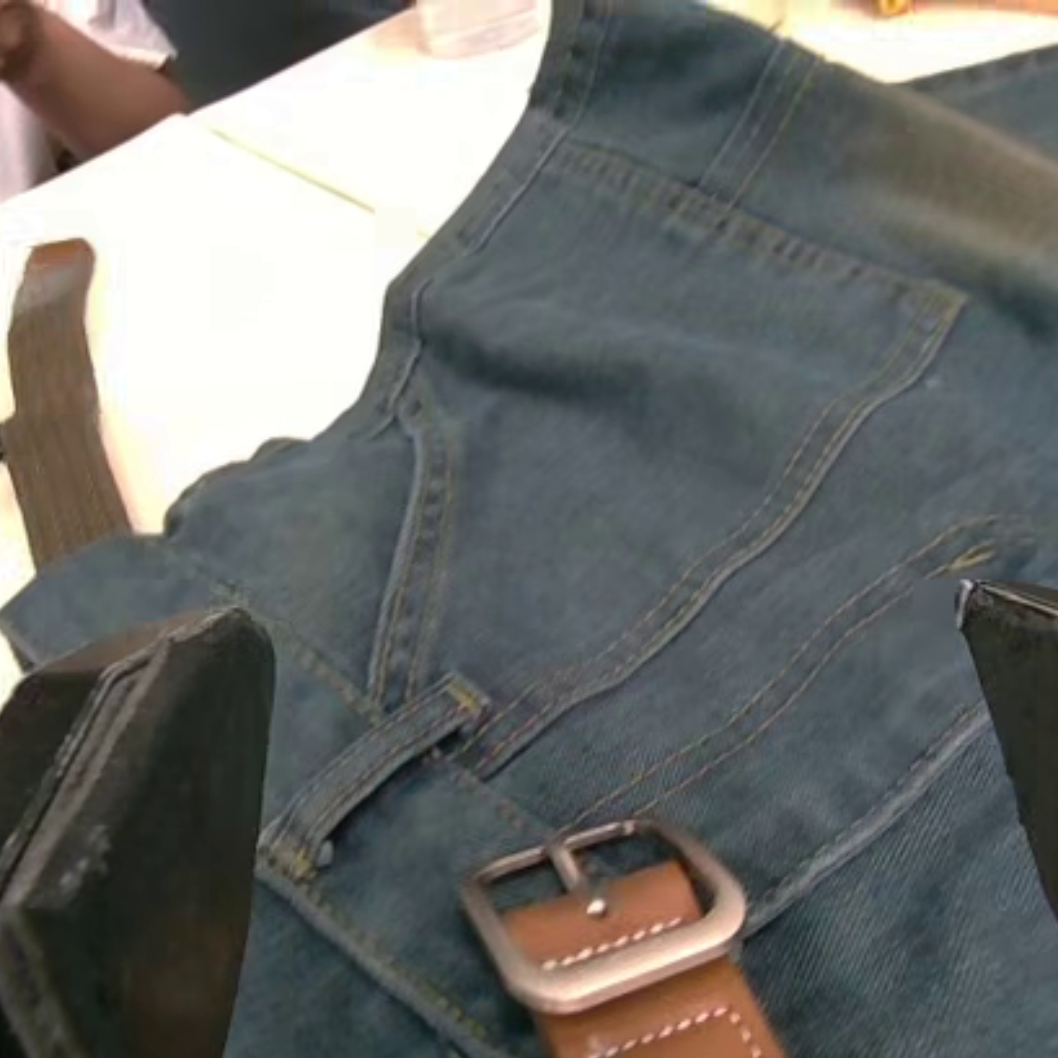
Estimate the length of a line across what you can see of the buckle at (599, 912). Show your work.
Actual span ~ 4.2 cm
Opposite edges: (490, 954), (722, 866)
Span in pixels = sqrt((722 - 490)**2 + (954 - 866)**2) = 248 px
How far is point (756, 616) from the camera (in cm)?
22.8
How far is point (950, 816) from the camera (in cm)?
18.1
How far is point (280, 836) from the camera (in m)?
0.209
